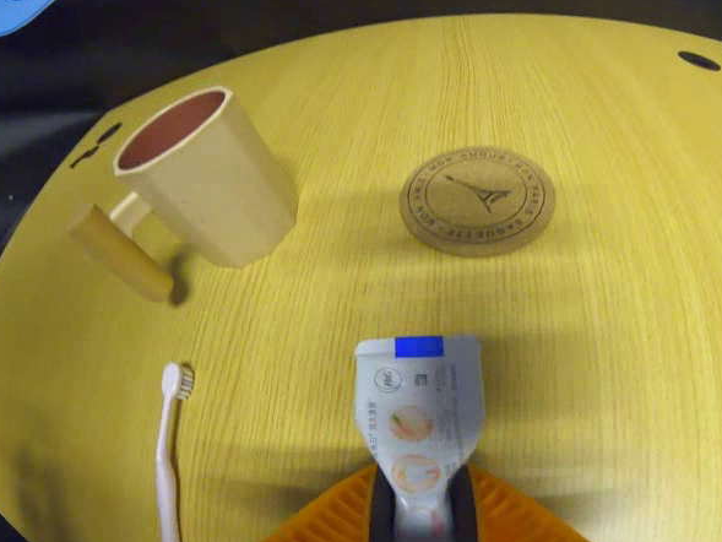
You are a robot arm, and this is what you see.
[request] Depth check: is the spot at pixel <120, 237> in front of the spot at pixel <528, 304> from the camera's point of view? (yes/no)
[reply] no
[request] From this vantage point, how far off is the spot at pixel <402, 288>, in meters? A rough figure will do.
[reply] 0.19 metres
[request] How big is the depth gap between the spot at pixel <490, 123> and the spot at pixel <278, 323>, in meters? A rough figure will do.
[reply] 0.04 metres
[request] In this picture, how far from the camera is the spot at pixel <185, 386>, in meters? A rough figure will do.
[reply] 0.20 metres
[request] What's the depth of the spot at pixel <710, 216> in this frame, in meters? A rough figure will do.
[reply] 0.15 metres
